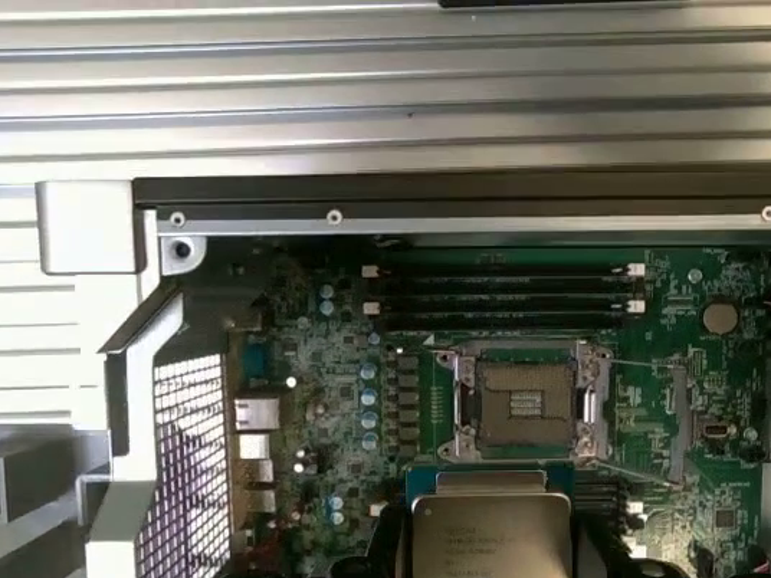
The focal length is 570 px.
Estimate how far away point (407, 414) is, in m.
0.33
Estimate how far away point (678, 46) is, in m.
0.35
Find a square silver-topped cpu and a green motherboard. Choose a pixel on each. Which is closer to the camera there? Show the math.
Square silver-topped cpu: pixel (492, 552), depth ≈ 13.5 cm
Green motherboard: pixel (406, 357), depth ≈ 33.0 cm
Compare the depths: 13.5 < 33.0
Closer to the camera: square silver-topped cpu
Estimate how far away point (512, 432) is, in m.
0.34
